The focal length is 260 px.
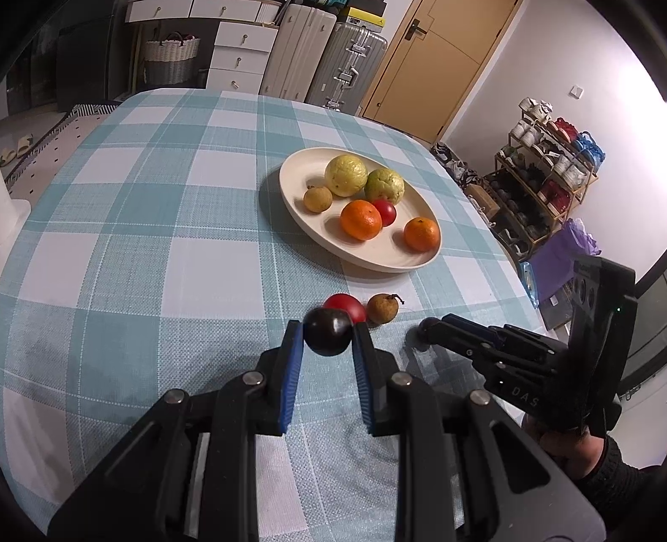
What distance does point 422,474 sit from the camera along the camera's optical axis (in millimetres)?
43

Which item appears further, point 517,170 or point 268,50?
point 517,170

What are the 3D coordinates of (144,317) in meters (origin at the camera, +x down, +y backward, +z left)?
(0.038, -0.165, 0.150)

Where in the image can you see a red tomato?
(350, 304)

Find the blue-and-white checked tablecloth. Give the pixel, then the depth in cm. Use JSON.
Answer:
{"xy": [165, 233], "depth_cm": 21.4}

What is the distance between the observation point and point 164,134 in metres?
0.300

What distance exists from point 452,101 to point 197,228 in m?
2.992

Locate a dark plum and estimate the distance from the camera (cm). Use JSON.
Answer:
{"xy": [327, 338], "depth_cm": 12.9}

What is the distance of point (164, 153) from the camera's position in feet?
0.910

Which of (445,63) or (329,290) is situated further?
(445,63)

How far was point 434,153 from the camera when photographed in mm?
2382

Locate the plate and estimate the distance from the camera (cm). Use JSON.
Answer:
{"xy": [368, 260], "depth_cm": 25.2}

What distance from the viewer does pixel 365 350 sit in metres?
0.098

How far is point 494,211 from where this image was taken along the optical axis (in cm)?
167.9

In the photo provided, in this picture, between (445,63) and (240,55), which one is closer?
(240,55)

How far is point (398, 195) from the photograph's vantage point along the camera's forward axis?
0.330 meters

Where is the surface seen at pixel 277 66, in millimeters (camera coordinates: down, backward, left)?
(-1363, -1307, 366)

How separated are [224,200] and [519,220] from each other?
6.667 ft

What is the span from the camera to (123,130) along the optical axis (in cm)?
27.3

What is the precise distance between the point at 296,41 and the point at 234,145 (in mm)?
1515

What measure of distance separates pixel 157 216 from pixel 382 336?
0.259m

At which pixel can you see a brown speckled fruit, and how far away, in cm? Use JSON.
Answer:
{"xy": [382, 309], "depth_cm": 23.1}
